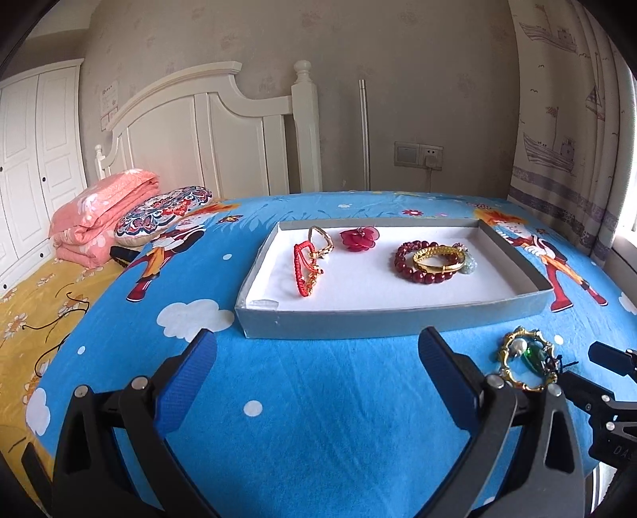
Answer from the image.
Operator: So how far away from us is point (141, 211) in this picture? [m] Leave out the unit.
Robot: 0.618
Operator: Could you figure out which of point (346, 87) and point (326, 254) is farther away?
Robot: point (346, 87)
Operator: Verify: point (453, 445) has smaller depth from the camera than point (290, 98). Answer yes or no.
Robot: yes
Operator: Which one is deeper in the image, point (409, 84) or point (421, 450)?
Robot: point (409, 84)
